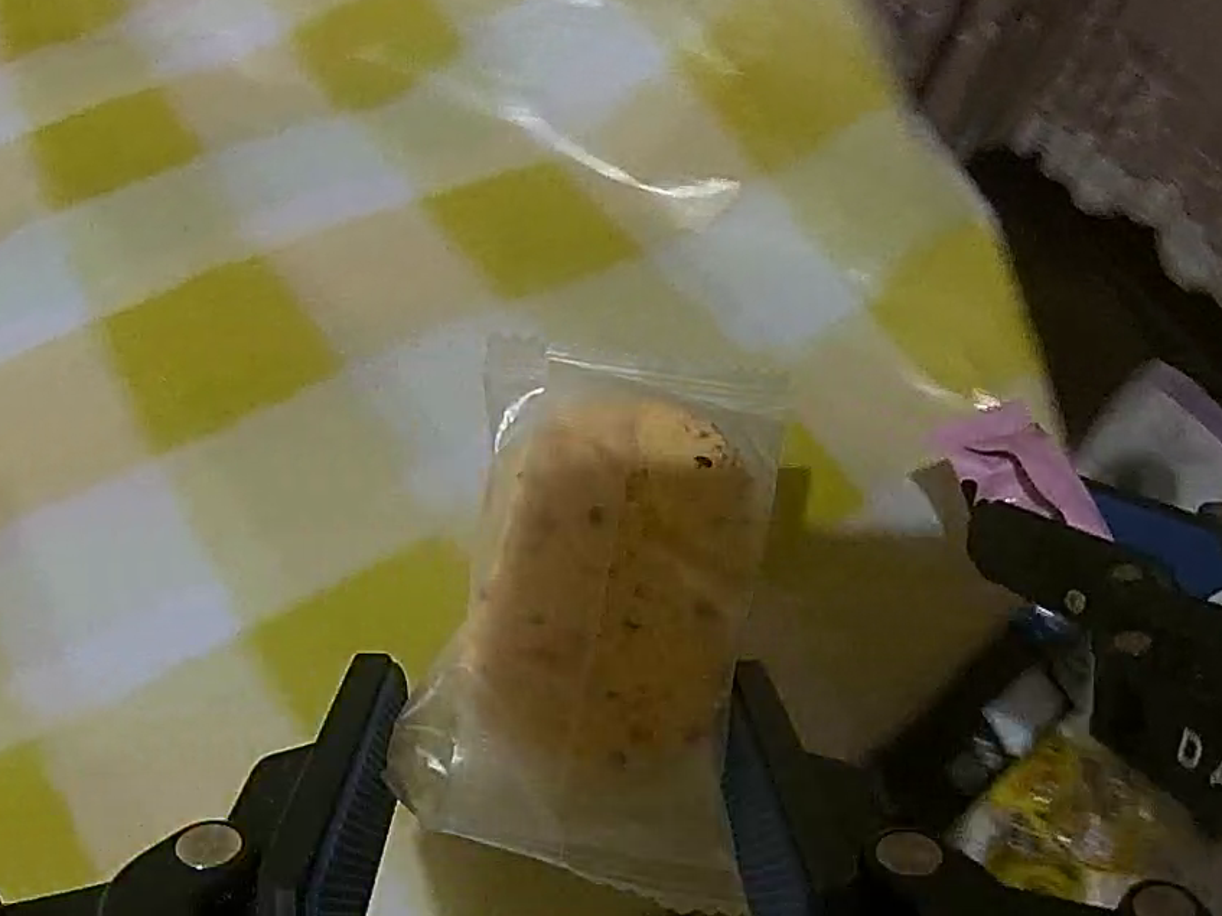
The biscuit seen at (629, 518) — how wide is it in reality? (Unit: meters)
That'd be about 0.034 m.
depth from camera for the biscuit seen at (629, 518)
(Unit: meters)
Approximately 0.117 m.
